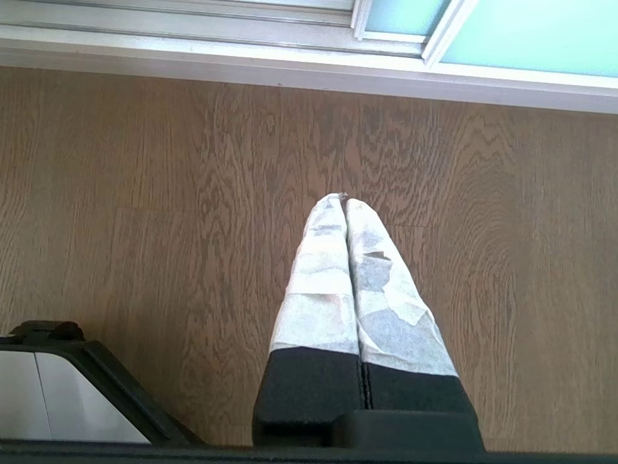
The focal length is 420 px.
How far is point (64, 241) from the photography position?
2.139ft

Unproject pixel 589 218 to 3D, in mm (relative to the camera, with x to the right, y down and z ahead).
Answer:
(474, -23, 705)

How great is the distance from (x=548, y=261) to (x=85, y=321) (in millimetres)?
752

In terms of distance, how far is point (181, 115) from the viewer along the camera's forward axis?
0.689 meters

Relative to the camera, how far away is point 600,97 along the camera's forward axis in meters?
0.693

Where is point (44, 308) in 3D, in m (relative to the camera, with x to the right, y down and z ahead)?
(-0.413, 0.119, 0.638)

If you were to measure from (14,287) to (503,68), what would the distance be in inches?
32.66

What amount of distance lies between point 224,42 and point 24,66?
344mm

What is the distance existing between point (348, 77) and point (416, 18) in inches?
5.28

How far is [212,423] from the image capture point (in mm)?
634

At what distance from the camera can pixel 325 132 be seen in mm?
697

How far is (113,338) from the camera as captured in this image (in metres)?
0.639

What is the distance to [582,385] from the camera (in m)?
0.679

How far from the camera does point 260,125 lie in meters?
0.694

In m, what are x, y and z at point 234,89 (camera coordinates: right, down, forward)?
(-0.126, -0.240, 0.699)

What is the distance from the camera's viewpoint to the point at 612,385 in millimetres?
684

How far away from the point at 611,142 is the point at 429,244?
37.4 cm

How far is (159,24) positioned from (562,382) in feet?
2.801
